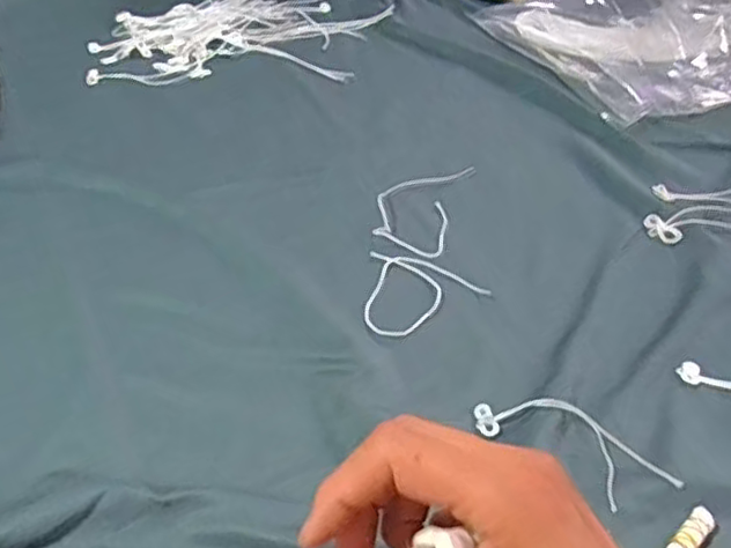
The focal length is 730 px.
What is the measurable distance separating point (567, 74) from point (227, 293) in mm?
507

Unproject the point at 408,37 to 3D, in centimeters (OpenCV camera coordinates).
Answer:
(5.6, -30.3, 94.2)

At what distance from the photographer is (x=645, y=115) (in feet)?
2.607

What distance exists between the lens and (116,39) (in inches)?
35.29

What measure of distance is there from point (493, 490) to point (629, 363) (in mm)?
315

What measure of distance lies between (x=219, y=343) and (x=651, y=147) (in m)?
0.492

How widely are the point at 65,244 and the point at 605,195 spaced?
48.0cm

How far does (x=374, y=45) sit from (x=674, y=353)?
1.843 ft

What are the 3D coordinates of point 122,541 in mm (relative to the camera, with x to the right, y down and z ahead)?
(-134, 147, 404)

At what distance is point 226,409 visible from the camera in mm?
482

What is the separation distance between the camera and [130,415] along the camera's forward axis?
478mm

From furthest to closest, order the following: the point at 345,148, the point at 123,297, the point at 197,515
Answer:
the point at 345,148 → the point at 123,297 → the point at 197,515

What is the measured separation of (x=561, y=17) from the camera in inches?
36.57

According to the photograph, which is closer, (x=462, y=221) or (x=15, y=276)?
(x=15, y=276)

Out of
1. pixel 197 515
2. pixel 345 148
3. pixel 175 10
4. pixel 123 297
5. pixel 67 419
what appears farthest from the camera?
pixel 175 10

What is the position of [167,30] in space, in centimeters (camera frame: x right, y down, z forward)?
(-24.3, -29.9, 90.2)

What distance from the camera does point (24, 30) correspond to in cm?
91.2

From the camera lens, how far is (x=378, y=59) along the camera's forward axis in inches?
35.20

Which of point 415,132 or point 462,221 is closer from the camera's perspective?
point 462,221

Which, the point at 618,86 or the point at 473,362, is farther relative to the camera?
the point at 618,86

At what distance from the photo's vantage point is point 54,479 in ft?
1.418

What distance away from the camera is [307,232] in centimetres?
61.3
